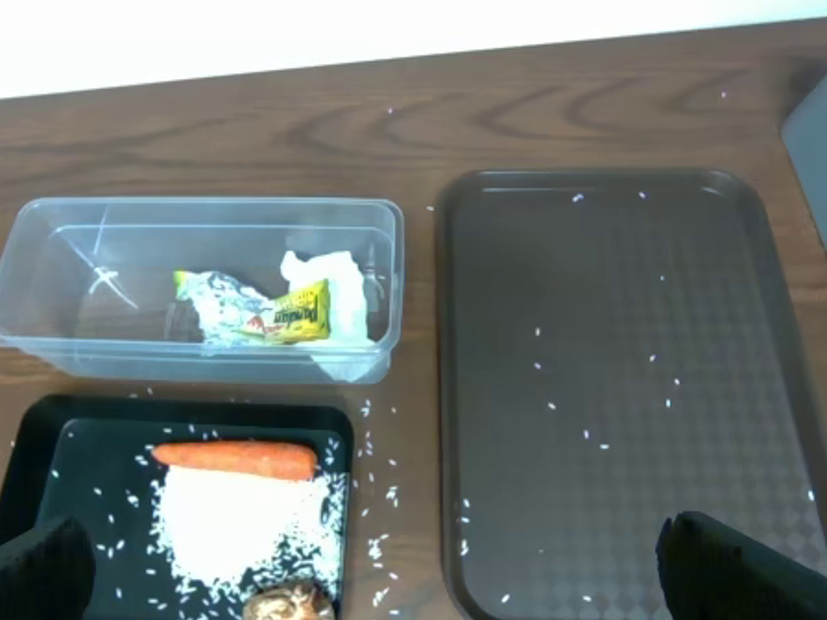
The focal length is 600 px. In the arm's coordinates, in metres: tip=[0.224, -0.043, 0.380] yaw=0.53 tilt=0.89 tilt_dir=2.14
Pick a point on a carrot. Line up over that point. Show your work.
Carrot: pixel (272, 460)
Where the gripper would land: (393, 595)
Error right in the image ≈ -0.094 m
Error up in the image ≈ 0.095 m
Image right, in the arm's axes = (cos(yaw), sin(yaw)) = (cos(0.53), sin(0.53)) = (0.863, 0.506)
Image up, in the arm's axes = (-sin(yaw), cos(yaw)) = (-0.506, 0.863)
Move = error right × image right + error up × image up = -0.094 × (0.863, 0.506) + 0.095 × (-0.506, 0.863) = (-0.129, 0.034) m
Target = tip + move = (0.224, -0.043) + (-0.129, 0.034) = (0.095, -0.009) m
Distance to move = √((-0.129)² + 0.034²) = 0.133 m
Lined up already (within 0.02 m)? 0.133 ≥ 0.02, so no
